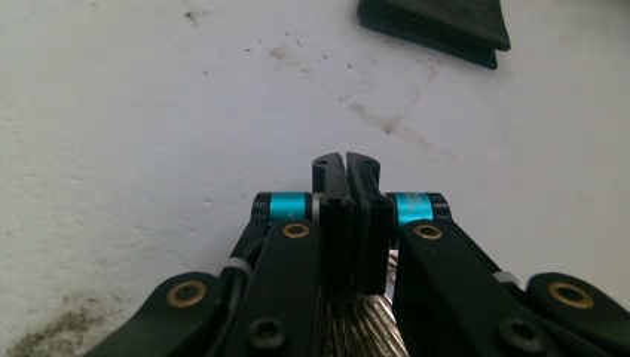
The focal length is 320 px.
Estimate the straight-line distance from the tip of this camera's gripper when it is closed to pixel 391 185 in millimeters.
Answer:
36

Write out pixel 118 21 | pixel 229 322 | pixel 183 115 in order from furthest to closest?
1. pixel 118 21
2. pixel 183 115
3. pixel 229 322

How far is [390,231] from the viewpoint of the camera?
8.1 centimetres

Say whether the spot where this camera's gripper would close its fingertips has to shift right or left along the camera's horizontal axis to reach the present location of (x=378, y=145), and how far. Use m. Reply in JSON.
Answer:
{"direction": "right", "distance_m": 0.020}

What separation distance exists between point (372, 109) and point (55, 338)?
0.484 feet

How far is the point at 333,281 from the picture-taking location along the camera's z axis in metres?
0.086

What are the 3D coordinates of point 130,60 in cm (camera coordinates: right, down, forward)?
(-8.5, -5.4, 14.6)

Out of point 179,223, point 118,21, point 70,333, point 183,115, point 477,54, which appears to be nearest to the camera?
point 70,333

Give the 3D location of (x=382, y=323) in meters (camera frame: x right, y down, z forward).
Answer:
(0.019, 0.041, 0.090)

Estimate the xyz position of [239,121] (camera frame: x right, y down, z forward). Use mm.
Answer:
(-33, -25, 141)

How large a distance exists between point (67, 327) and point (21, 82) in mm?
101

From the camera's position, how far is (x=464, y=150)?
0.161 meters

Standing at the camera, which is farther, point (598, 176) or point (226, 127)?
point (598, 176)

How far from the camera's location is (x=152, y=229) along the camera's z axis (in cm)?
10.9

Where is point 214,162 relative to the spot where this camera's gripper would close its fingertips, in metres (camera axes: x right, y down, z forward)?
(-0.049, -0.014, 0.014)

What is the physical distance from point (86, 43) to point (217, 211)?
0.344 ft

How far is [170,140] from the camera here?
0.129 m

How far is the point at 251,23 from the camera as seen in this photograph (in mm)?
178

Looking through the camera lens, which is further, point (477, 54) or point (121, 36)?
point (477, 54)

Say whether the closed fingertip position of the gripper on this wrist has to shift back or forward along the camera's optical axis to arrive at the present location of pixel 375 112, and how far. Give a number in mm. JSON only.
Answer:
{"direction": "forward", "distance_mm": 48}

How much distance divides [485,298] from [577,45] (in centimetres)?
28.6

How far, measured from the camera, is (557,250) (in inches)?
5.53

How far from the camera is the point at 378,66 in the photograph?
0.181 m

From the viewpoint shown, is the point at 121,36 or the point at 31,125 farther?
the point at 121,36

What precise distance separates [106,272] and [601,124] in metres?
0.268

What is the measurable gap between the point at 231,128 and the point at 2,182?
0.079 meters

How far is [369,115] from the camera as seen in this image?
15.9cm
